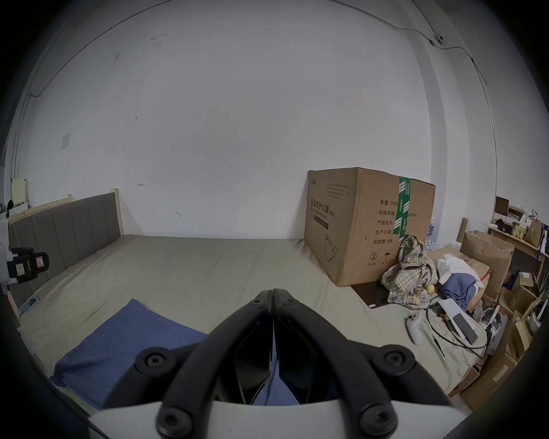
Relative to the camera, point <343, 140> sits at a depth of 107.5 centimetres.
Relative to the camera, point <298, 80> sits at a depth of 93.2 centimetres.
Relative to the camera, point <272, 270> sits at a depth of 77.1 centimetres.
Relative to the camera, point <194, 195> sits at a depth of 107.3 centimetres.
Relative to the camera, point <408, 283> sits at a depth of 48.3 centimetres.
